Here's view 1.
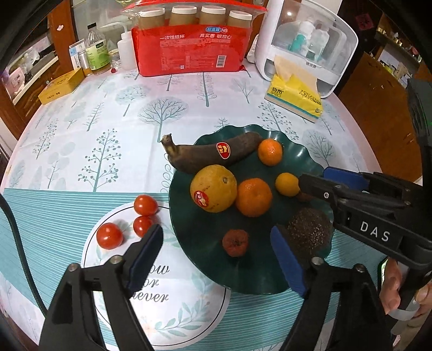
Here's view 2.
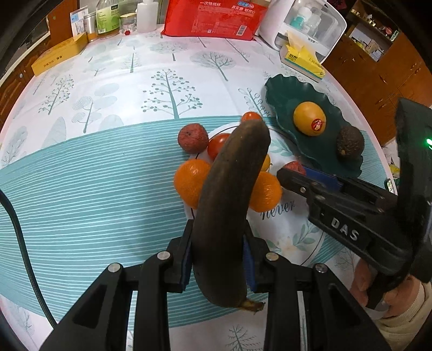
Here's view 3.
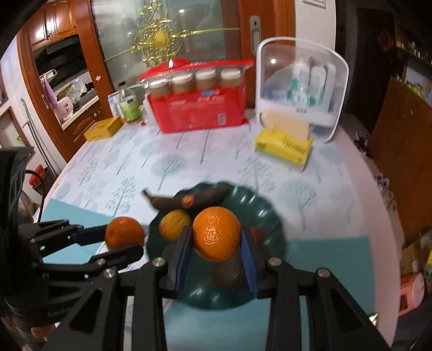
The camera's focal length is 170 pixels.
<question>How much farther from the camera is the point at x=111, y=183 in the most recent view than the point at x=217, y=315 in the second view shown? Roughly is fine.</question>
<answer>28 centimetres</answer>
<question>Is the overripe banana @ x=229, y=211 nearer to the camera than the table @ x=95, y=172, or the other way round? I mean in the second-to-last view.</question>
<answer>The overripe banana</answer>
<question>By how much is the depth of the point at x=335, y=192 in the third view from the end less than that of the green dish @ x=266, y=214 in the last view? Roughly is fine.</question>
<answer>19 centimetres</answer>
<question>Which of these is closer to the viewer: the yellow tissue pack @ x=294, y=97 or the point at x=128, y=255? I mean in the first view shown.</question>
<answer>The point at x=128, y=255</answer>
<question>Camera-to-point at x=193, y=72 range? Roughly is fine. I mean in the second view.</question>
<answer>24 centimetres</answer>
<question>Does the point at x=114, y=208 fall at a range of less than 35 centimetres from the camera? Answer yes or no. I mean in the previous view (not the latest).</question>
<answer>Yes</answer>
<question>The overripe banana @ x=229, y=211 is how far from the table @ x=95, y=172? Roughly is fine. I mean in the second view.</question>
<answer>15 centimetres</answer>
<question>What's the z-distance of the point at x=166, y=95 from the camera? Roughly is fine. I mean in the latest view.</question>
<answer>42 centimetres</answer>
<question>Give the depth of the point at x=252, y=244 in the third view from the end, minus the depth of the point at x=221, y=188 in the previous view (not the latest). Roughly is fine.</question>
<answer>11 centimetres</answer>
